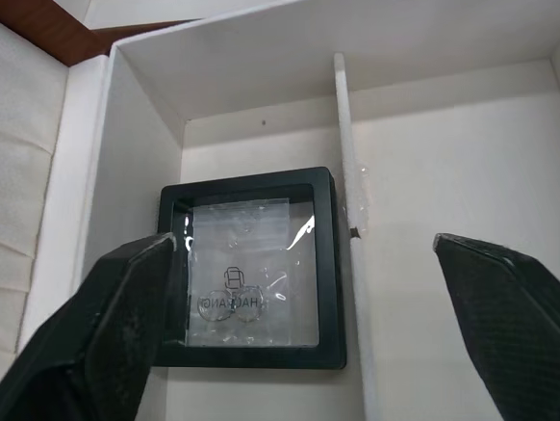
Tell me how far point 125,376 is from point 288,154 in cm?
11.6

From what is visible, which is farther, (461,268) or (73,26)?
(73,26)

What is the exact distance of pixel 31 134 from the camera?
0.414 feet

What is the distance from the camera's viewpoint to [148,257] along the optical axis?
3.22 inches

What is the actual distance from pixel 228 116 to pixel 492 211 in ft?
0.39

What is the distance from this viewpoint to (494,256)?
76 mm

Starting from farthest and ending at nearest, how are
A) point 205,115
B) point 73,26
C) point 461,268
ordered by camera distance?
point 205,115 → point 73,26 → point 461,268

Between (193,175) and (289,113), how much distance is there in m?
0.05

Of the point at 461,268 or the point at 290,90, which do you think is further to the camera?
the point at 290,90

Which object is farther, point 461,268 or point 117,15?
point 117,15

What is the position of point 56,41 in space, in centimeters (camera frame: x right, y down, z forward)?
(-8.2, -6.1, 13.3)

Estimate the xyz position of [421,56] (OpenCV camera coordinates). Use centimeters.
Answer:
(5.4, -5.8, 14.3)

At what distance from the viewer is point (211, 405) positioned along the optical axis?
147 millimetres

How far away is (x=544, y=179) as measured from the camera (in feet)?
0.45

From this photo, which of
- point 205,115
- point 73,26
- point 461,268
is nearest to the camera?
point 461,268

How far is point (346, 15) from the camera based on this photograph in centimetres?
12.6

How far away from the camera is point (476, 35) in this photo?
0.437 ft

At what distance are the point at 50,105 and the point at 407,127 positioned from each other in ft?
0.45

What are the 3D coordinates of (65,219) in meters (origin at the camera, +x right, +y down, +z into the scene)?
(-0.076, 0.003, 0.132)

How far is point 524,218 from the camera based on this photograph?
13.9 cm

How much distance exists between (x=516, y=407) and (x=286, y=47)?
0.12 m

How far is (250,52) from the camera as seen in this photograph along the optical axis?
140mm
